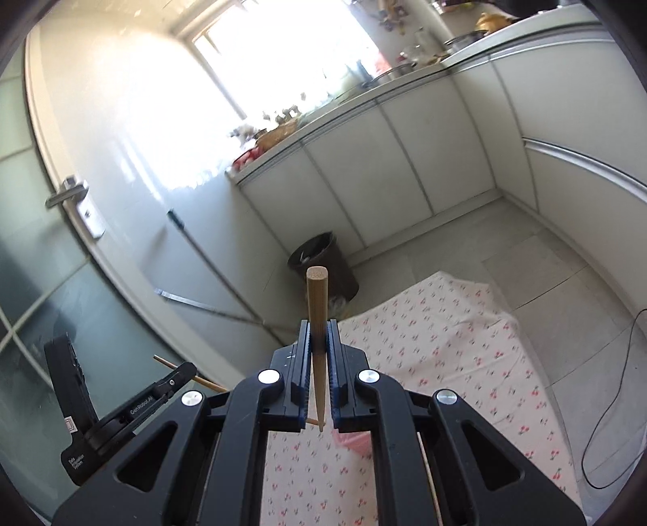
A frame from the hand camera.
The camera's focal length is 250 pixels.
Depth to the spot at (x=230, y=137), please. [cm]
135.1 cm, roughly.
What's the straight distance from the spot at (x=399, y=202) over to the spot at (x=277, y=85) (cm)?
Just about 123.1 cm.
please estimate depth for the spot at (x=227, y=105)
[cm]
Approximately 149.5 cm.
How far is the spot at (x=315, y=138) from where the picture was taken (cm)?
104.5 cm, roughly.
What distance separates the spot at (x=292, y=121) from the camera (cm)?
Its depth is about 118.5 cm.
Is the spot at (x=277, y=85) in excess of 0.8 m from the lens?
yes
